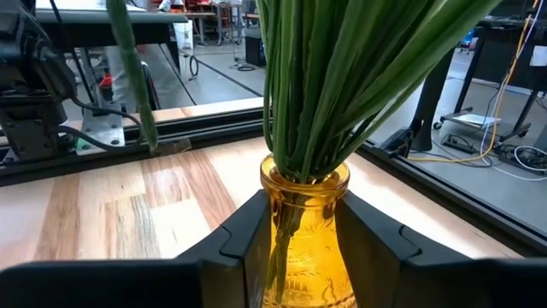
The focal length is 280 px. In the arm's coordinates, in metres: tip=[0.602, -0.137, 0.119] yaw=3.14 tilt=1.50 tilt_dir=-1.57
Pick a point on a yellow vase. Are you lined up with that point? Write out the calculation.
Yellow vase: pixel (314, 286)
Spot straight below the gripper: (303, 202)
Gap right in the picture ≈ 0.004 m
Gap up in the picture ≈ -0.018 m
Picture right, in the arm's axes = (cos(yaw), sin(yaw)) = (cos(3.14), sin(3.14)) = (-1.000, 0.002)
Picture up, in the arm's axes = (-sin(yaw), cos(yaw)) = (-0.002, -1.000)
Move = gap right × picture right + gap up × picture up = 0.004 × (-1.000, 0.002) + (-0.018) × (-0.002, -1.000) = (-0.004, 0.018) m
Target = tip + move = (0.602, -0.137) + (-0.004, 0.018) = (0.598, -0.119) m
Length of the move = √((-0.004)² + 0.018²) = 0.018 m
Lined up (within 0.02 m)? 0.018 < 0.02, so yes
